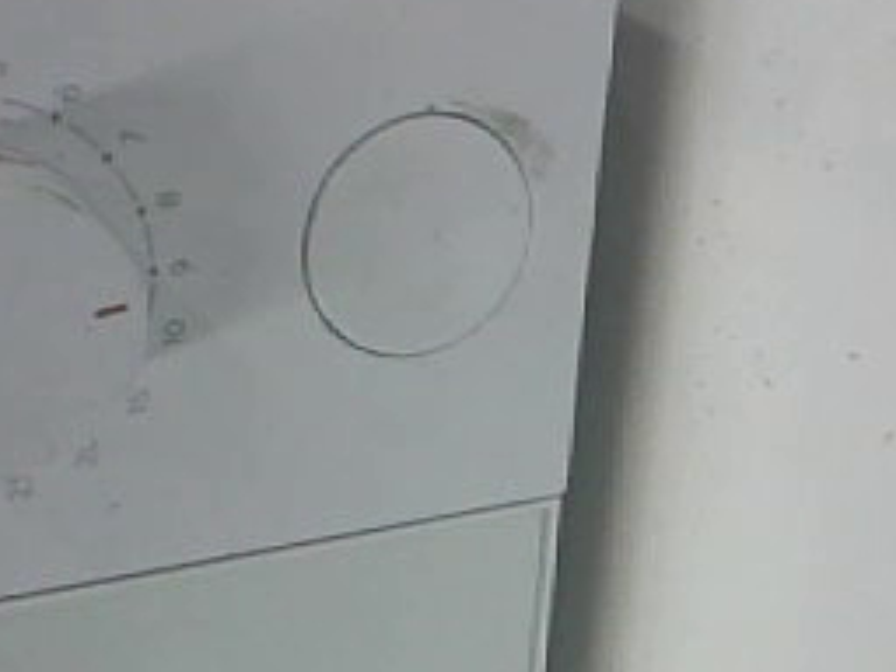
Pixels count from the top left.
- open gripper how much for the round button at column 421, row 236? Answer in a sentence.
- It's about 3.4 cm across.
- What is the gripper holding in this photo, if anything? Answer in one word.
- Nothing
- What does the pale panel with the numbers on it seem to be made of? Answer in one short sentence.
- It seems to be made of plastic or painted metal.
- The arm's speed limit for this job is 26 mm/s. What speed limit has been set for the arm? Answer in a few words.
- 26 mm/s
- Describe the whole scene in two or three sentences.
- The photo is a blurry close-up of a pale grey panel, turned sideways, with part of a dial ringed by numbers on the left and a round outlined button-like shape near the middle. A dark line separates the panel from a section below it. A plain off-white surface with small dark specks runs down the right side.
